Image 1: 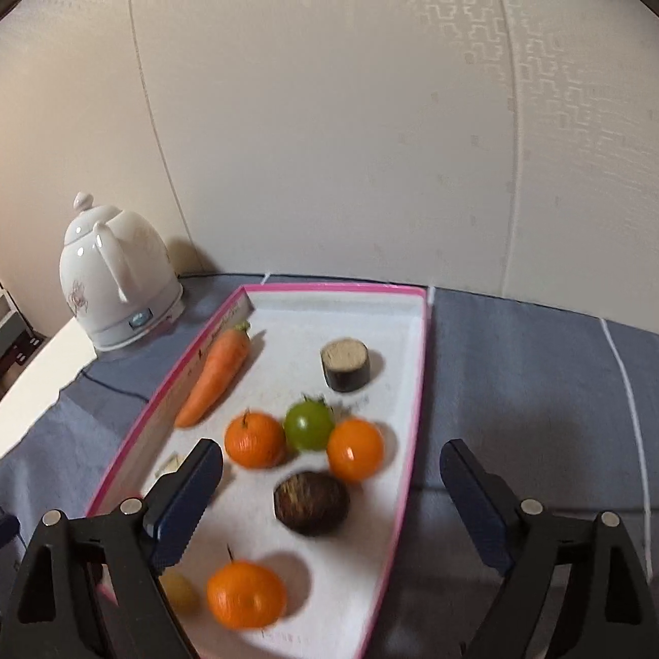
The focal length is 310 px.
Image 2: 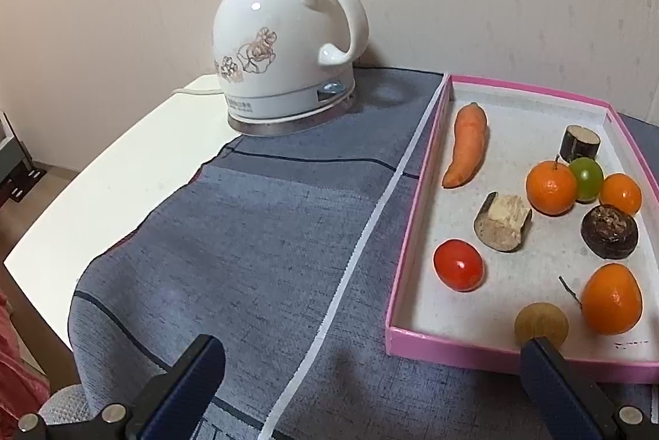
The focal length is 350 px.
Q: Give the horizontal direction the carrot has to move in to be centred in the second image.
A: left
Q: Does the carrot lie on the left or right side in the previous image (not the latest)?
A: left
